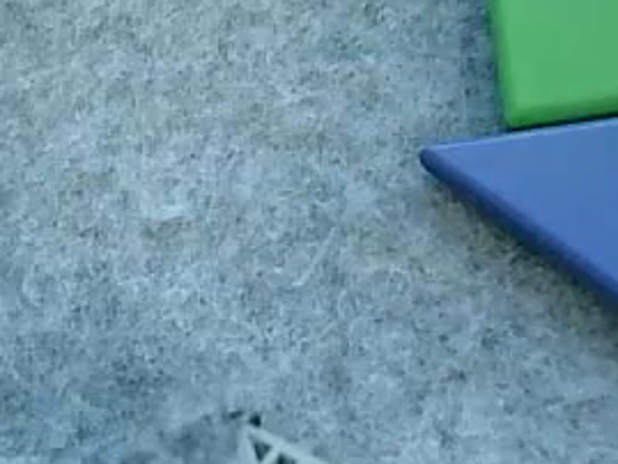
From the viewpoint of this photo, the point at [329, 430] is 14.7 centimetres away.
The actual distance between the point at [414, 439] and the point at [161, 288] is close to 4.5 centimetres.
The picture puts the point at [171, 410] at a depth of 15.3 centimetres.
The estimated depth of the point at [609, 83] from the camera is 14.0 centimetres.
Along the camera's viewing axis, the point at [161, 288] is 15.8 centimetres out.
